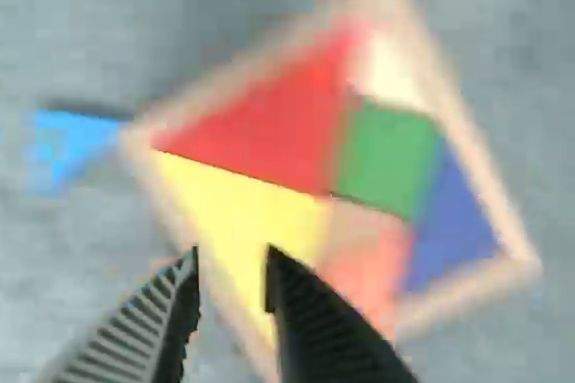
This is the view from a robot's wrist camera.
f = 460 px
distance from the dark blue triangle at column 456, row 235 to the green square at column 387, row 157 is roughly 0.04 m
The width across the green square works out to 0.03 m.
